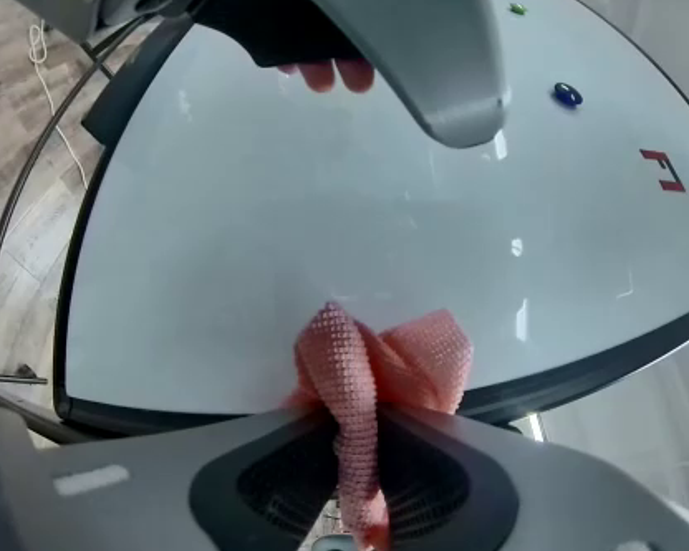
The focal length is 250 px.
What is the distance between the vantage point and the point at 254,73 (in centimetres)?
21.4

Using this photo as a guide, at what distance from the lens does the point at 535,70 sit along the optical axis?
16.8cm

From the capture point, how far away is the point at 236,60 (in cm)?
23.3

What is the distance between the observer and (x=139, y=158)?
0.229 m

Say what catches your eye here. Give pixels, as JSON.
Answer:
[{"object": "cloth", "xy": [378, 361]}]

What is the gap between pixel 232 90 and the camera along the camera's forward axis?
0.217 metres

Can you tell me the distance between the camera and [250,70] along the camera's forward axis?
0.218 m
